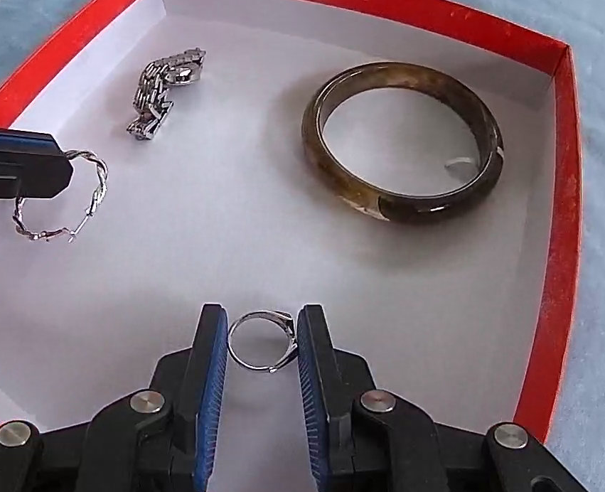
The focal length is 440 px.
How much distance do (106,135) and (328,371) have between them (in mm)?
135

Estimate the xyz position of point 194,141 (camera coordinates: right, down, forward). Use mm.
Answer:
(-42, -41, 164)

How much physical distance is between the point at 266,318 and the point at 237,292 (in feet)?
0.043

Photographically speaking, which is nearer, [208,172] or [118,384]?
[118,384]

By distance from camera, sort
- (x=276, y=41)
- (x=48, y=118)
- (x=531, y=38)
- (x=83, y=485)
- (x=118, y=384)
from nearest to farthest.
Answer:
(x=83, y=485) → (x=118, y=384) → (x=531, y=38) → (x=48, y=118) → (x=276, y=41)

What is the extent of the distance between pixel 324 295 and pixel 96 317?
7.4 cm

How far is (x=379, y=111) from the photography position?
0.169 meters

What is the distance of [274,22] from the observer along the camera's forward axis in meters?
0.187

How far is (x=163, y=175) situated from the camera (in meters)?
0.156

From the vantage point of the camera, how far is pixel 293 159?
0.159 m

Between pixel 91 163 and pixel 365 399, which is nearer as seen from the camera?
pixel 365 399

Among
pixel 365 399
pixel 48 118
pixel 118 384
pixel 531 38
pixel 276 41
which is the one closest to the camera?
pixel 365 399

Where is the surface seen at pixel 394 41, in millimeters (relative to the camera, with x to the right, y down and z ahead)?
(42, -87, 172)

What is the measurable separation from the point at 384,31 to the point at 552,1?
0.560 ft

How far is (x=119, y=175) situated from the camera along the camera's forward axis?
0.156 meters

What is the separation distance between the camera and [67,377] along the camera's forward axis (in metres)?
0.122

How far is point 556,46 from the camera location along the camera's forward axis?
0.455 feet

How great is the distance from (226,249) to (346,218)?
42 mm

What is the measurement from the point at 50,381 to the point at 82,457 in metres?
0.075

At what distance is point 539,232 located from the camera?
0.455 feet

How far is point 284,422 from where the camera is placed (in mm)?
118

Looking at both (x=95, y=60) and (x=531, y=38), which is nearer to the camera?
(x=531, y=38)

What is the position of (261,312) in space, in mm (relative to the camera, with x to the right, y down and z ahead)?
(-12, 20, 131)
